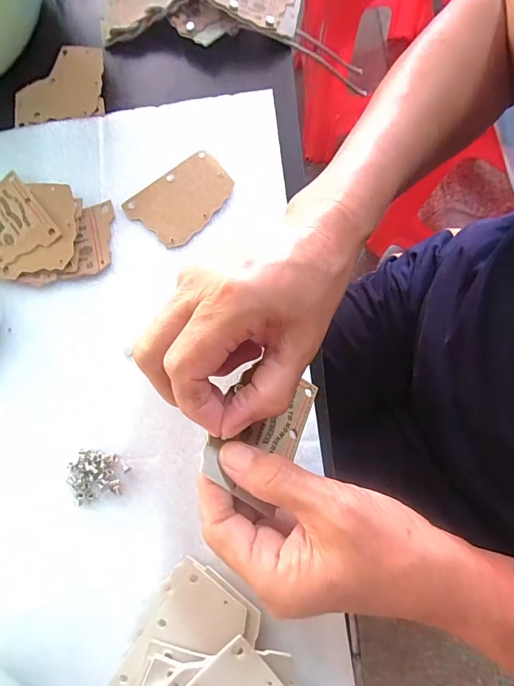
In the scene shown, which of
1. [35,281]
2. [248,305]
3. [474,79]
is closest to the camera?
[248,305]

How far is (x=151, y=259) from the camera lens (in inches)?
10.99

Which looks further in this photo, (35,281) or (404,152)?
(35,281)

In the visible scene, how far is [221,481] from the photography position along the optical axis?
0.623 feet

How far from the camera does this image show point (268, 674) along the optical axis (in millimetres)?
199

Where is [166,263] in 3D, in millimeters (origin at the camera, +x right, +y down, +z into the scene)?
(-66, -58, 277)

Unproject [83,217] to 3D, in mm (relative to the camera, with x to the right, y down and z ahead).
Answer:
(-133, -96, 290)

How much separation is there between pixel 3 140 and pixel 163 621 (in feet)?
1.248

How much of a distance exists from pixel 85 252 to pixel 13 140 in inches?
5.10

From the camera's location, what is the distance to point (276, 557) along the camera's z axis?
0.169 m

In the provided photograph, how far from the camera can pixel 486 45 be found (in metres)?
0.233

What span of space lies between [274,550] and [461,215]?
3.723 feet

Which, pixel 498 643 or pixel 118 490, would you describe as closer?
pixel 498 643

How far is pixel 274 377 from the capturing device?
0.182m

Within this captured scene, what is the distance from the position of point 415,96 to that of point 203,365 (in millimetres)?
208

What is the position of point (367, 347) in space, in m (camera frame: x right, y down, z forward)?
(0.121, 0.005, 0.417)

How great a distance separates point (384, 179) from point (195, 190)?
0.465 ft

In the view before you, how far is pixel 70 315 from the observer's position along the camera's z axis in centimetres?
27.9

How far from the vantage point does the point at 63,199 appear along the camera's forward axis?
0.958 feet

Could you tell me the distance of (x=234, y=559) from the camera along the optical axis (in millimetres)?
172

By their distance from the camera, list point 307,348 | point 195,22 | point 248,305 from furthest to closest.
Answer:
point 195,22, point 307,348, point 248,305
